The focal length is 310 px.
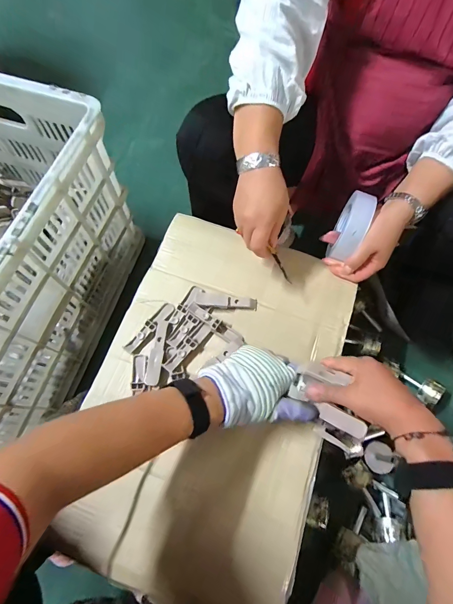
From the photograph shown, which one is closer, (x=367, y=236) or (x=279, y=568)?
(x=279, y=568)

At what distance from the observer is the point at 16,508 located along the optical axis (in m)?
0.209

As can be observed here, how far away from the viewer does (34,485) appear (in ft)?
0.727

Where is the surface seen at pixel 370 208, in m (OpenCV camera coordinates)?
(0.221, -0.144, 0.483)

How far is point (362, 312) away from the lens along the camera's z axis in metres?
0.756

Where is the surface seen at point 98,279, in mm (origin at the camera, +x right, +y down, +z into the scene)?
(-294, -51, 720)

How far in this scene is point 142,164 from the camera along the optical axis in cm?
98.8

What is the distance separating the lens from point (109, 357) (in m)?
0.475

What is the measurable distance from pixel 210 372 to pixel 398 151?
1.638 ft

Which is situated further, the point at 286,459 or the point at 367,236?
the point at 367,236

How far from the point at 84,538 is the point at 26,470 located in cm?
24.1

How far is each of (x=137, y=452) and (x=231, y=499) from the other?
199 mm

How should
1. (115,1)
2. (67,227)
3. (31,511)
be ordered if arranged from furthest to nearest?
(115,1) > (67,227) > (31,511)

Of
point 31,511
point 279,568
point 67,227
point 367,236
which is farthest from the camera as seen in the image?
point 67,227

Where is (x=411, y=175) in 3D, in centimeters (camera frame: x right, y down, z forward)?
(29.5, -20.1, 49.8)

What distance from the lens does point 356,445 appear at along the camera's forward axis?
2.124 feet

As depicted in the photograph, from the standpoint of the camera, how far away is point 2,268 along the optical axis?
1.413 feet

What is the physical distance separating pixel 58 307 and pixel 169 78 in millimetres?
935

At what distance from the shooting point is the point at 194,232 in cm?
57.6

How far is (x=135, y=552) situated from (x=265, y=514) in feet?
0.561

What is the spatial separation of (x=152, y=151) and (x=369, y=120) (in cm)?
68.4

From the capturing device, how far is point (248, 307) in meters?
0.508

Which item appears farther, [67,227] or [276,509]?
[67,227]
